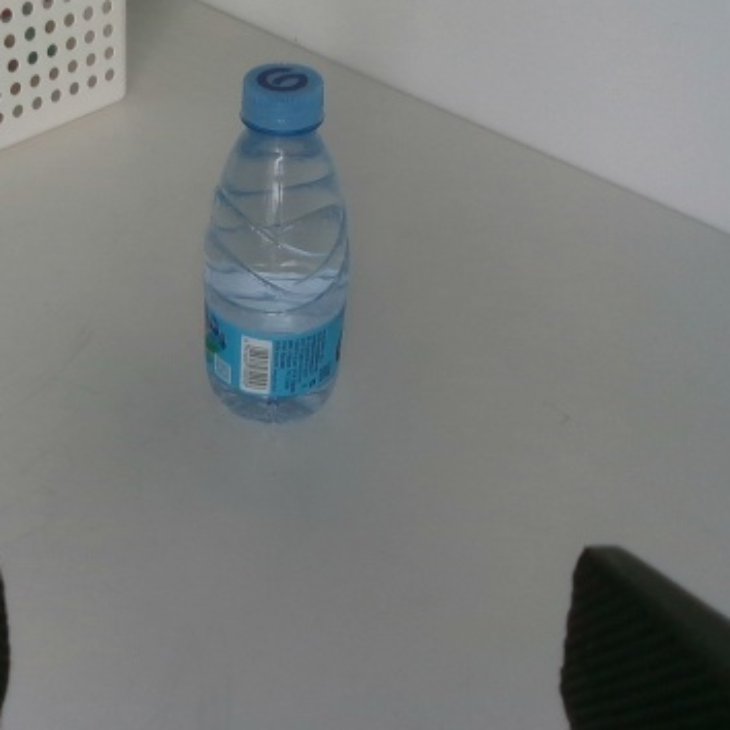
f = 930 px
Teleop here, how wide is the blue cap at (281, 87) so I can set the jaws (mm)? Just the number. 31
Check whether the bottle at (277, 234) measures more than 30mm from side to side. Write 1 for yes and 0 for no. 1
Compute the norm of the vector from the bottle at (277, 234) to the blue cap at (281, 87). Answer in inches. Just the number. 2
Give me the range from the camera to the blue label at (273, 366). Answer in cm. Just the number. 43
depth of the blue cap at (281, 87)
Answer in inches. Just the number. 14
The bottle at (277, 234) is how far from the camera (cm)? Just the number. 38
